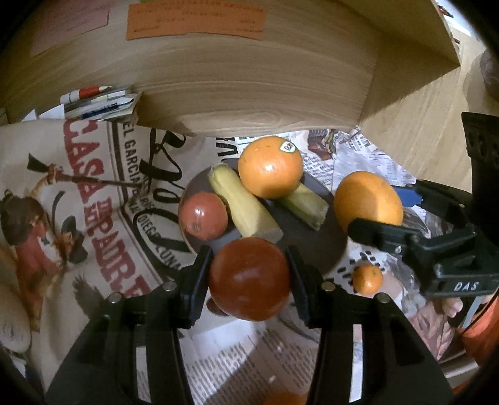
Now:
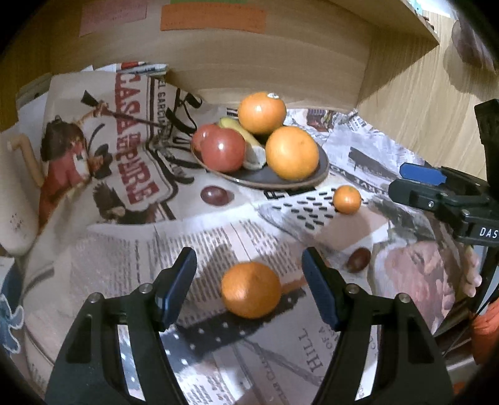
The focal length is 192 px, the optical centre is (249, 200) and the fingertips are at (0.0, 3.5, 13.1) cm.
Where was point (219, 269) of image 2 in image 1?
[246, 391]
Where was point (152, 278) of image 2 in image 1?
out of view
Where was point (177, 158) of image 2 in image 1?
[164, 237]
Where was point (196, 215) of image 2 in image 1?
[206, 330]
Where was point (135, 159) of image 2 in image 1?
[111, 232]
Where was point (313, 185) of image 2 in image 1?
[333, 264]
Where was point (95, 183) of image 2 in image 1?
[72, 275]
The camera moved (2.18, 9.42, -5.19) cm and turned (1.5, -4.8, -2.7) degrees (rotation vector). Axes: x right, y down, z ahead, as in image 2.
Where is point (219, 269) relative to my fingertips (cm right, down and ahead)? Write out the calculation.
Match in image 1: (246, 391)
Lens distortion: too large to triangulate
Estimated depth ≈ 13.7 cm
Right of the camera ≈ -2.3 cm
Down from the camera ≈ 5.2 cm
Offset = (right, down, depth) - fingertips = (-2.3, 5.2, 13.7) - (0.0, 3.5, 13.1) = (-2.3, 1.7, 0.6) cm
Between the fingers? no
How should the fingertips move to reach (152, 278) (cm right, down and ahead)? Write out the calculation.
Match in image 1: out of view, so can't triangulate
Estimated depth ≈ 11.8 cm
Right of the camera ≈ -7.0 cm
Down from the camera ≈ 5.6 cm
Offset = (right, down, depth) - fingertips = (-7.0, 5.6, 11.8) - (0.0, 3.5, 13.1) = (-7.0, 2.1, -1.3) cm
Between the fingers? no
